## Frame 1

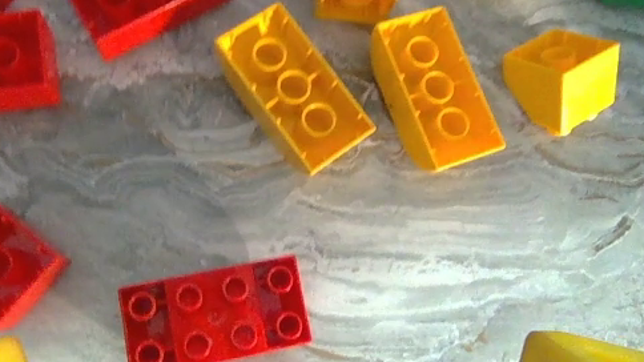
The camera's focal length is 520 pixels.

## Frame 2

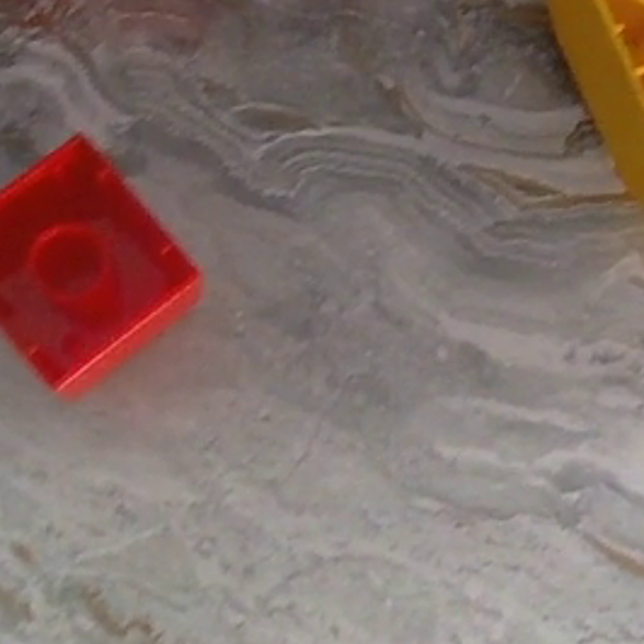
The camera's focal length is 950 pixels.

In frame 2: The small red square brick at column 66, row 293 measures 3 centimetres across.
